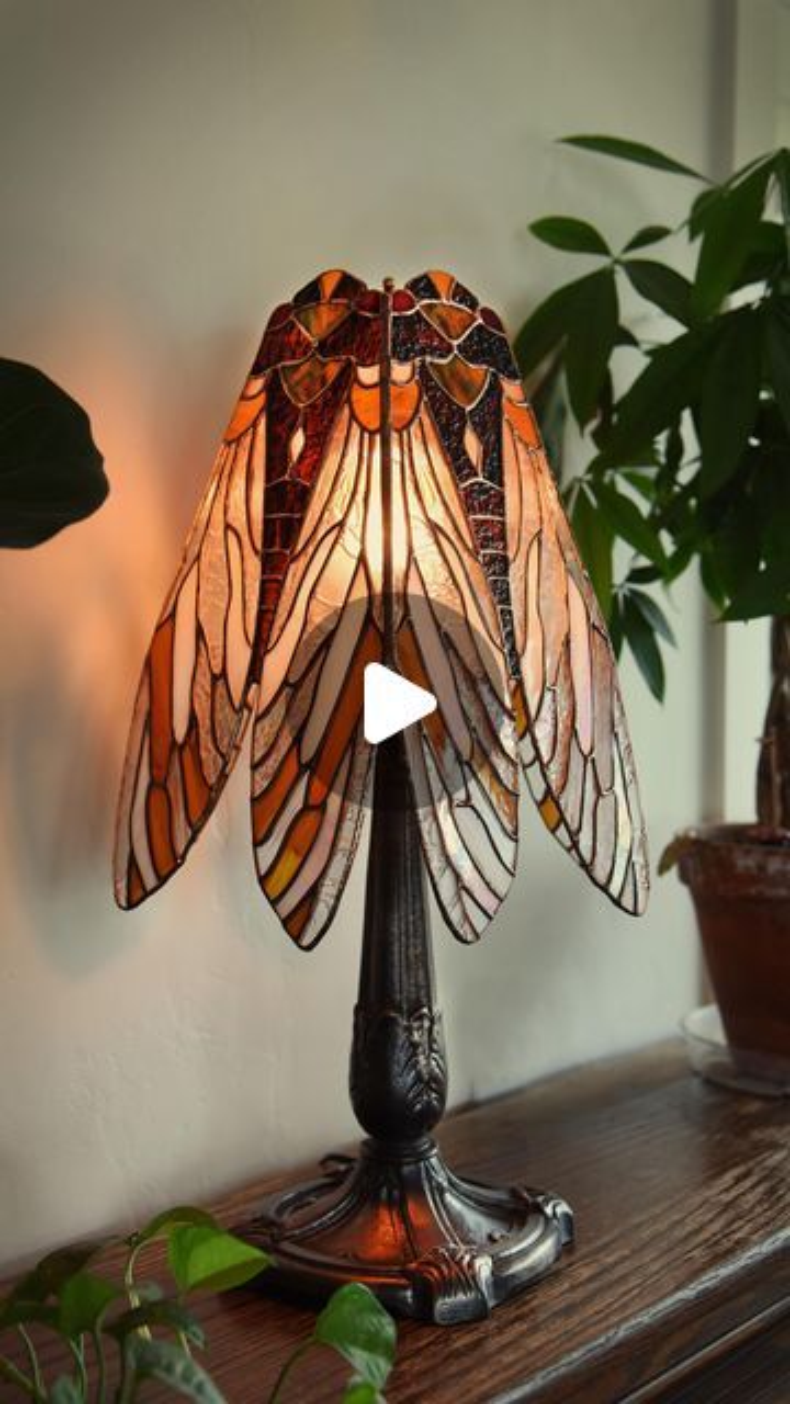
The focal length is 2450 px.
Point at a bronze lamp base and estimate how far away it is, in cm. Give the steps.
Pixel: (400, 1113)
Edge pixels: (382, 744), (418, 1315)
Span in the image = √((418 − 382)² + (1315 − 744)²) = 572 px
Physical span ≈ 27.9 cm
Depth = focal length × physical span ÷ span in the image = 2450 × 27.9 ÷ 572 = 119.5 cm
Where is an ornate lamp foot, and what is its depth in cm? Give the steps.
Pixel: (411, 1236)
Edge pixels: (244, 1227), (565, 1244)
Span in the image = √((565 − 244)² + (1244 − 1227)²) = 321 px
Physical span ≈ 15.6 cm
Depth = focal length × physical span ÷ span in the image = 2450 × 15.6 ÷ 321 = 119.1 cm
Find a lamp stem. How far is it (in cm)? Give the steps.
Pixel: (396, 975)
Edge pixels: (391, 738), (400, 1141)
Span in the image = √((400 − 391)² + (1141 − 738)²) = 403 px
Physical span ≈ 19.7 cm
Depth = focal length × physical span ÷ span in the image = 2450 × 19.7 ÷ 403 = 119.8 cm
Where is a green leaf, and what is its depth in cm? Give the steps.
Pixel: (729, 395)
Edge pixels: (707, 496), (745, 308)
Span in the image = √((745 − 707)² + (496 − 308)²) = 192 px
Physical span ≈ 10.9 cm
Depth = focal length × physical span ÷ span in the image = 2450 × 10.9 ÷ 192 = 139.1 cm
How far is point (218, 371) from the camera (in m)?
1.335
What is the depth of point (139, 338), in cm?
129.3
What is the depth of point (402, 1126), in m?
1.196
